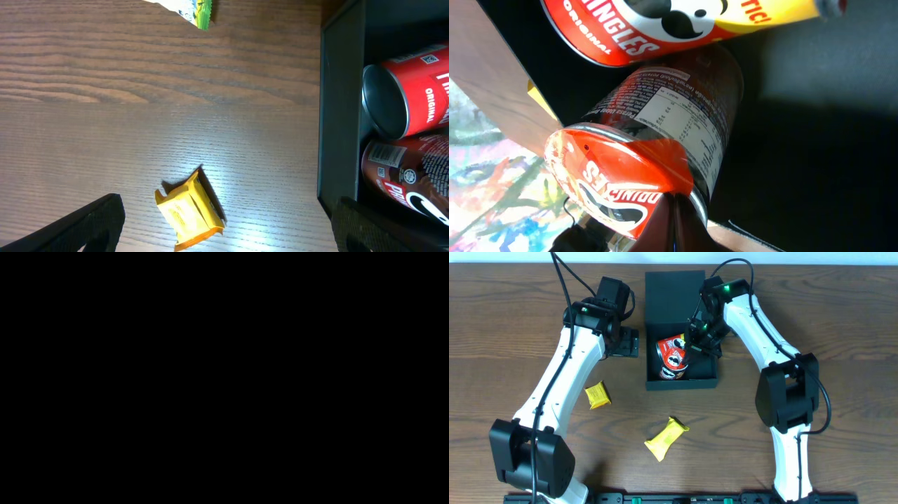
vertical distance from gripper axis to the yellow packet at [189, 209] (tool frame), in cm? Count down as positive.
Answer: +11.5
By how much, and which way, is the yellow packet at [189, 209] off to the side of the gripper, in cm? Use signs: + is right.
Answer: -3.8
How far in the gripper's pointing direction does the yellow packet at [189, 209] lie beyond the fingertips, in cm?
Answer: 10.7
